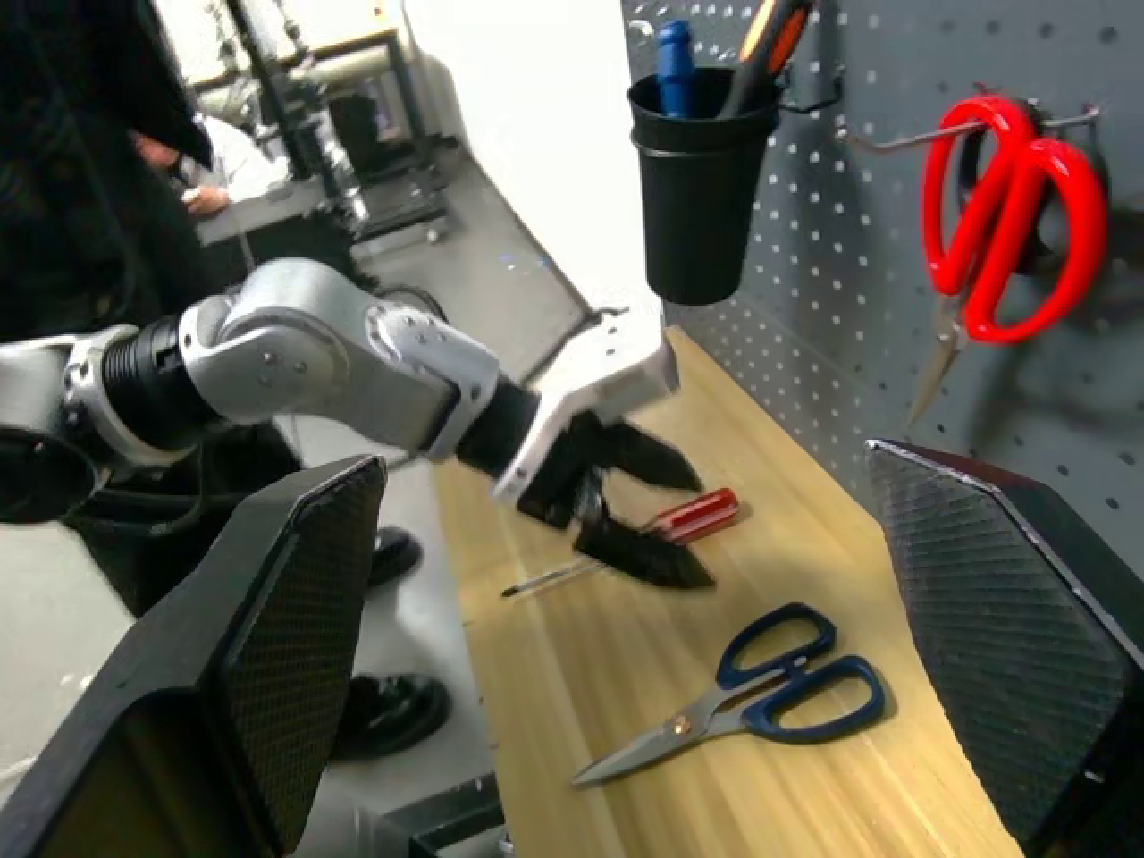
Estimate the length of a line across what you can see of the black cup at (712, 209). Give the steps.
Real span ≈ 12.9 cm
Edges: (700, 68), (720, 300)
Span in pixels = √((720 − 700)² + (300 − 68)²) = 233 px
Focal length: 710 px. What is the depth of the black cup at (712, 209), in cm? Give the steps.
Depth = focal length × real span ÷ span in pixels = 710 × 12.9 ÷ 233 = 39.3 cm
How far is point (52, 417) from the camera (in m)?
0.312
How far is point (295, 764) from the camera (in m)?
0.071
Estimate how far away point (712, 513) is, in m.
0.498
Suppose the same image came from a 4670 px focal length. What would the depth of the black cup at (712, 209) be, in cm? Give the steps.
Depth = focal length × real span ÷ span in pixels = 4670 × 12.9 ÷ 233 = 258.6 cm
